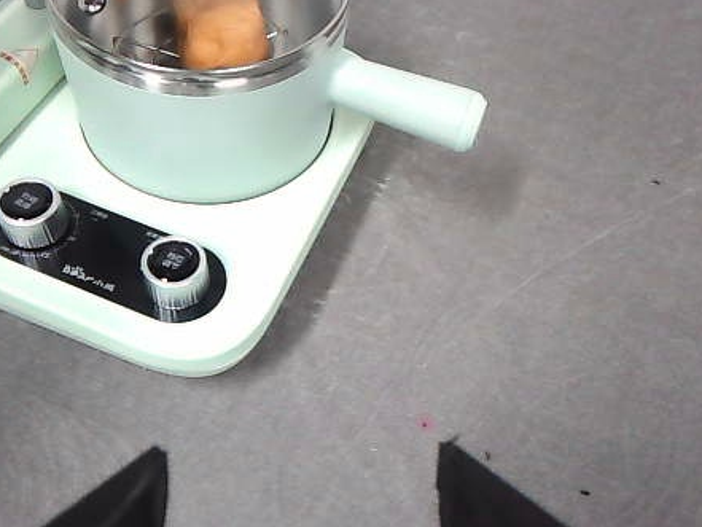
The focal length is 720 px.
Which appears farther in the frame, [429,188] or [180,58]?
[429,188]

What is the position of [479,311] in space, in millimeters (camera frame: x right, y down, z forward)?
(79, 30, 447)

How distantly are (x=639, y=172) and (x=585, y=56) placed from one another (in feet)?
0.405

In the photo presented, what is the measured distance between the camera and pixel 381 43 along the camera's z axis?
583mm

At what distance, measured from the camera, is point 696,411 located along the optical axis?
16.72 inches

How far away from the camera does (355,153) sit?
44.4 centimetres

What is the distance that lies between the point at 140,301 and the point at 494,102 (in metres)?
0.325

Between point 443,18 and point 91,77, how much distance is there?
0.351 meters

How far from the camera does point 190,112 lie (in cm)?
34.2

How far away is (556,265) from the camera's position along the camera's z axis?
0.475 m

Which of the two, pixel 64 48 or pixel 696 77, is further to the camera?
pixel 696 77

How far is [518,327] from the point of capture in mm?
444

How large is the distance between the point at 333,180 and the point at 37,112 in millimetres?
182

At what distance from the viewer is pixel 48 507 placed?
0.347 meters

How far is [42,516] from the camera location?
34.4 centimetres

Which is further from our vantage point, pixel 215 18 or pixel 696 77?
pixel 696 77

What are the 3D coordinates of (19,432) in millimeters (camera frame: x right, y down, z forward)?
(-175, 89, 367)
